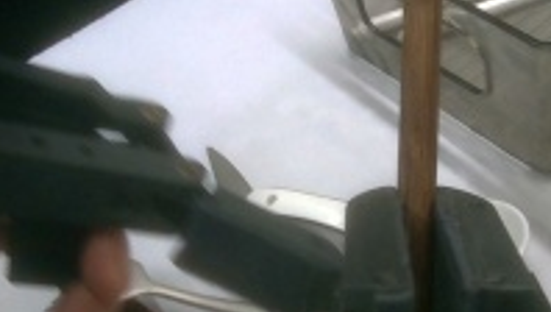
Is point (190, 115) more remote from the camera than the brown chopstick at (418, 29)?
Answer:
yes
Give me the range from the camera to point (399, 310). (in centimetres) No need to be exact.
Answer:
6 cm
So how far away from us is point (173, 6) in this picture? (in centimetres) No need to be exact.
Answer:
43 cm
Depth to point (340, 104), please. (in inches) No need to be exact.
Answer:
13 in
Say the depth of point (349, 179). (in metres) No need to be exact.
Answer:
0.29 m
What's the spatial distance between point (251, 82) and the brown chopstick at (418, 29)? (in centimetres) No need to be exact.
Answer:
27 cm
